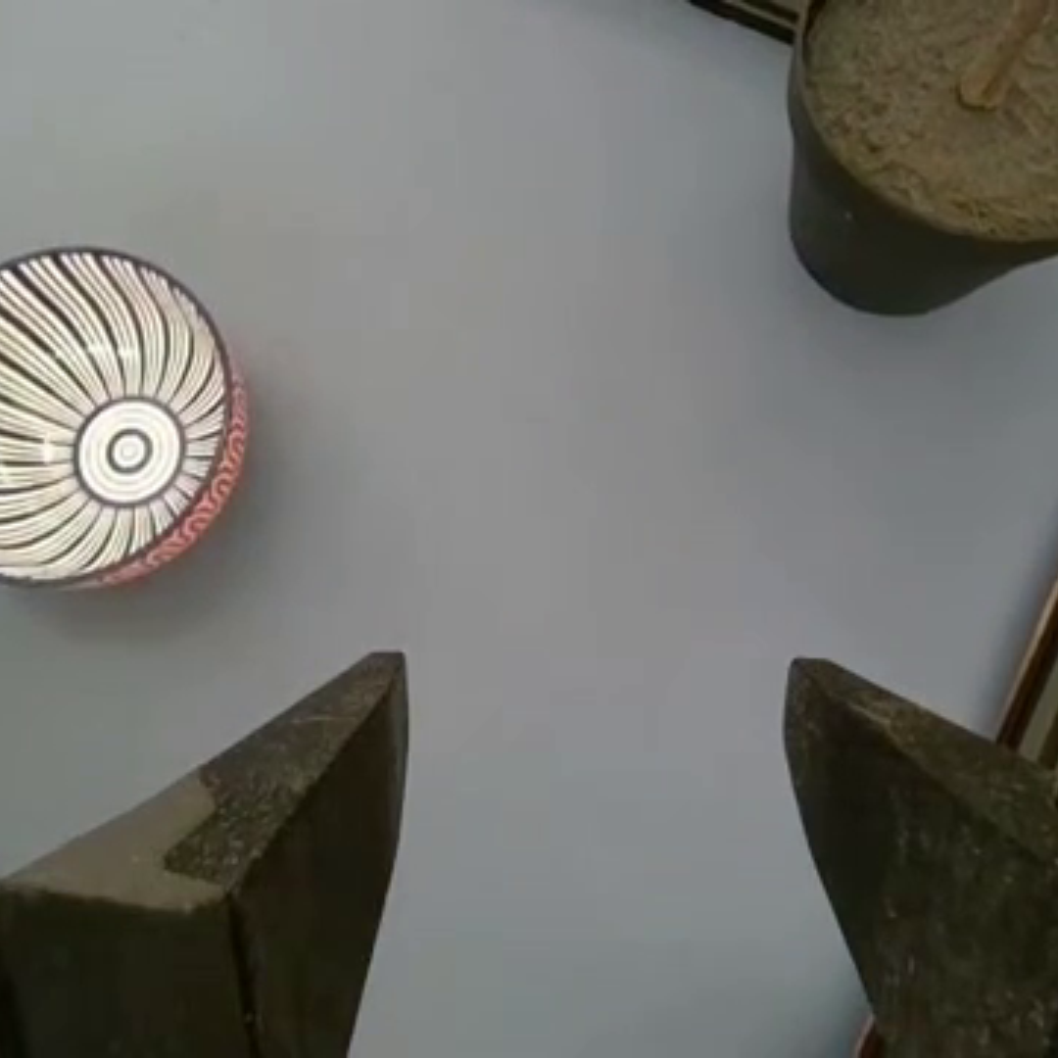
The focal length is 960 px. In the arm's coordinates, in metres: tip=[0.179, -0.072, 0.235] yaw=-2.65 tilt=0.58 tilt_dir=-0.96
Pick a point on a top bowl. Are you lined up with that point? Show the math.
Top bowl: pixel (74, 398)
Going straight down, the gripper lands at: (597, 732)
Error right in the picture ≈ -0.190 m
Error up in the picture ≈ 0.119 m
Picture right, in the arm's axes = (cos(yaw), sin(yaw)) = (cos(-2.65), sin(-2.65)) = (-0.882, -0.472)
Picture up, in the arm's axes = (-sin(yaw), cos(yaw)) = (0.472, -0.882)
Move = error right * picture right + error up * picture up = -0.190 * (-0.882, -0.472) + 0.119 * (0.472, -0.882) = (0.224, -0.015) m
Goal = tip + move = (0.179, -0.072) + (0.224, -0.015) = (0.403, -0.087) m
Distance to move = sqrt(0.224^2 + (-0.015)^2) = 0.225 m
Lined up (within 0.02 m)? 0.225 >= 0.02, so no
